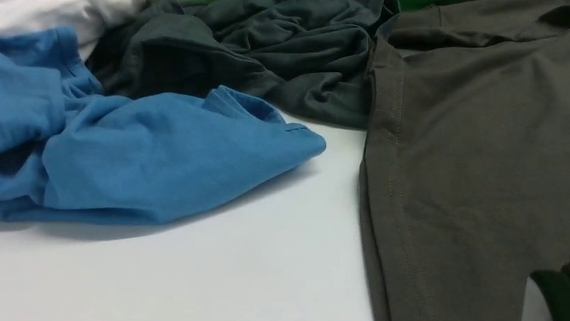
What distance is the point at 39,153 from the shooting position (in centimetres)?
42.6

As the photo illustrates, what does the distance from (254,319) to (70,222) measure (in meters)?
0.160

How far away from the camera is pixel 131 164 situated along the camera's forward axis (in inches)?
15.83

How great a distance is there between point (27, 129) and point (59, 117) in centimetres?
2.1

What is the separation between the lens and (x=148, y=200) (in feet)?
1.296

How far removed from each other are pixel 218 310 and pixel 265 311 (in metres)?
0.025

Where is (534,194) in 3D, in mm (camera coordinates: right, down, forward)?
(153, 21, 373)

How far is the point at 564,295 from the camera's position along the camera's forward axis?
10.0 centimetres

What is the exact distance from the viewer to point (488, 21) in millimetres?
603

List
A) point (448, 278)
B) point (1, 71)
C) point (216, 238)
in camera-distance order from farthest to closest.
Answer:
point (1, 71) → point (216, 238) → point (448, 278)

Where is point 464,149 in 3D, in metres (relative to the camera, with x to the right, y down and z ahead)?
(0.124, -0.008, 0.425)

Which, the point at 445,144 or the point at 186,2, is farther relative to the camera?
the point at 186,2

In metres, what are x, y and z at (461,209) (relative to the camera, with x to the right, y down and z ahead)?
(0.107, 0.030, 0.371)

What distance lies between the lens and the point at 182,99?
0.438 m

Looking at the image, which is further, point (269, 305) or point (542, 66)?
point (542, 66)

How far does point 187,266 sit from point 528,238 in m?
0.194

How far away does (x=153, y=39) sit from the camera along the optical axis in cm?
49.4

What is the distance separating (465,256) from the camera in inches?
13.30

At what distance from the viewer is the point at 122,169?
401mm

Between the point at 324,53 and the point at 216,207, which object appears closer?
the point at 216,207

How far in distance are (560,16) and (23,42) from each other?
48.1 cm

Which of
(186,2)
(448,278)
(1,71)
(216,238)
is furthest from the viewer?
(186,2)

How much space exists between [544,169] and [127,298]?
0.873ft
